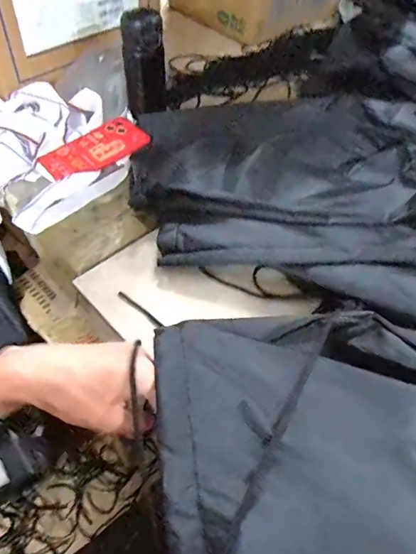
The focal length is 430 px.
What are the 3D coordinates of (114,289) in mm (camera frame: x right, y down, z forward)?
(-107, 14, 478)

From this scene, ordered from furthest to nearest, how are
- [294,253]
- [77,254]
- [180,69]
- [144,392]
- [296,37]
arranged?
[296,37] → [180,69] → [77,254] → [294,253] → [144,392]

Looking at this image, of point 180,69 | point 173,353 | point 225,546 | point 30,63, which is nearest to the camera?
point 225,546

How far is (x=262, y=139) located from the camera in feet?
2.105

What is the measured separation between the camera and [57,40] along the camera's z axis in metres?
0.612

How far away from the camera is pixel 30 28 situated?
574mm

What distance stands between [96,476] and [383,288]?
2.714 ft

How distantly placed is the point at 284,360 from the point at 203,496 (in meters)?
0.122

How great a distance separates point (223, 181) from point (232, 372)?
12.48 inches

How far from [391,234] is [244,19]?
58.0cm

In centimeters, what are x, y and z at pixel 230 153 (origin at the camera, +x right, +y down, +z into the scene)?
(3.3, -18.2, 62.6)

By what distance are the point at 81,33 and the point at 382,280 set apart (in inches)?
21.93

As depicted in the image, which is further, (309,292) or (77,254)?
(77,254)

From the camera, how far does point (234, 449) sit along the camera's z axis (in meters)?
0.299

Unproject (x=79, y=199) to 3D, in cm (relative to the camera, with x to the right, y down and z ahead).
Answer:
(-17.8, -10.7, 57.6)

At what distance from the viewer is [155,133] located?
2.153 feet

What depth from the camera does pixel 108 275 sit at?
48.7 centimetres

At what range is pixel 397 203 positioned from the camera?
0.543 metres

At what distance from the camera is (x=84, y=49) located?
64.4 cm

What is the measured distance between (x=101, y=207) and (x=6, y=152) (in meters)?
0.153

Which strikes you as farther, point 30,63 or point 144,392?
point 30,63

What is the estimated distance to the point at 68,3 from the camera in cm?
58.9

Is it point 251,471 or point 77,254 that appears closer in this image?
point 251,471
